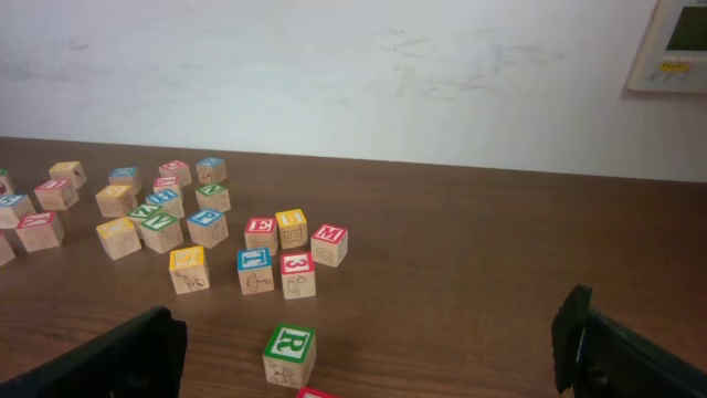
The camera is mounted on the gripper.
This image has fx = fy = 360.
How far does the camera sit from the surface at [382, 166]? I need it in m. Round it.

0.62 metres

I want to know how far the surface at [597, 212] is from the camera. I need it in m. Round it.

0.49 metres

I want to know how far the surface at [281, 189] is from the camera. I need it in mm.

534 millimetres

